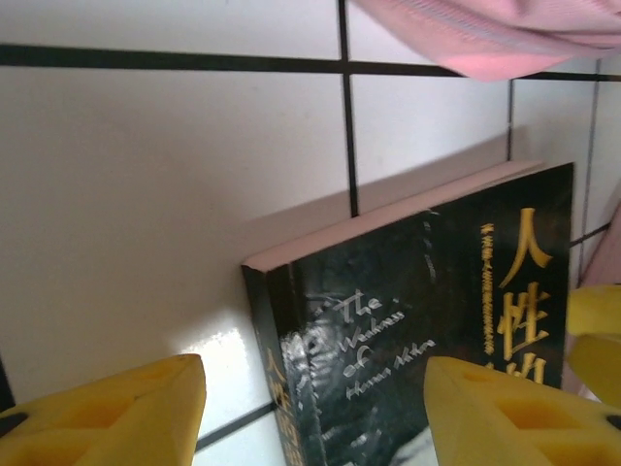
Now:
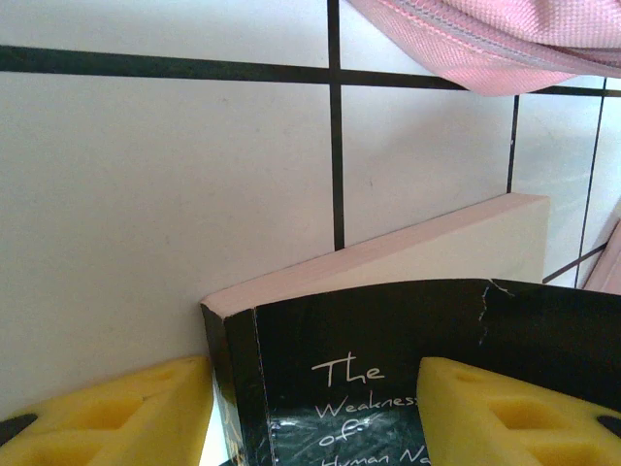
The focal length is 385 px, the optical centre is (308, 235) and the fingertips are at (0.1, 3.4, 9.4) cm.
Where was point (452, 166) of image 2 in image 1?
[455, 144]
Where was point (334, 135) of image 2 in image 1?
[347, 118]
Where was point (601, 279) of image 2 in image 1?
[605, 256]
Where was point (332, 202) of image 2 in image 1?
[346, 177]
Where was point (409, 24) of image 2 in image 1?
[409, 18]
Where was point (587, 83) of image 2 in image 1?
[578, 68]
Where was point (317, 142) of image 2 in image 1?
[332, 124]
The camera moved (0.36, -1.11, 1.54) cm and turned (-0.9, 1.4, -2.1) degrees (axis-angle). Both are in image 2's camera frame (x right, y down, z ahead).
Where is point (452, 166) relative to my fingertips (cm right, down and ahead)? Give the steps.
In image 1: (455, 144)
Lens distortion: small
With the camera's turn undone = (455, 144) rotated by (0.9, -1.4, 2.1) degrees = (448, 144)
Parallax in y = 144 − 166 = -22 px
Pixels from centre = 144 − 235 = -91 px
Depth = (focal length × move down − pixels from centre × move ahead) / parallax = (385 × (-1.11) − (-91) × 1.54) / (-22) = (-427.35 − (-140.14)) / (-22) = -287.21 / (-22) = 13.1 cm
Right of the camera = (x − centre x) × depth / focal length = (452 − 308) × 13.1 / 385 = 4.9 cm
Down from the camera = (y − centre y) × depth / focal length = (166 − 235) × 13.1 / 385 = -2.3 cm
Offset = (right, down, depth) − fingertips = (4.9, -2.3, 13.1) − (0.1, 3.4, 9.4) = (4.8, -5.7, 3.7) cm
Between the fingers? no
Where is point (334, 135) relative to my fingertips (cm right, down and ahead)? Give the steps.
In image 1: (347, 118)
Lens distortion: small
With the camera's turn undone = (347, 118) rotated by (0.9, -1.4, 2.1) degrees = (342, 113)
Parallax in y = 113 − 135 = -22 px
Pixels from centre = 113 − 235 = -122 px
Depth = (focal length × move down − pixels from centre × move ahead) / parallax = (385 × (-1.11) − (-122) × 1.54) / (-22) = (-427.35 − (-187.88)) / (-22) = -239.47 / (-22) = 10.9 cm
Right of the camera = (x − centre x) × depth / focal length = (334 − 308) × 10.9 / 385 = 0.7 cm
Down from the camera = (y − centre y) × depth / focal length = (135 − 235) × 10.9 / 385 = -2.8 cm
Offset = (right, down, depth) − fingertips = (0.7, -2.8, 10.9) − (0.1, 3.4, 9.4) = (0.6, -6.2, 1.5) cm
Between the fingers? no
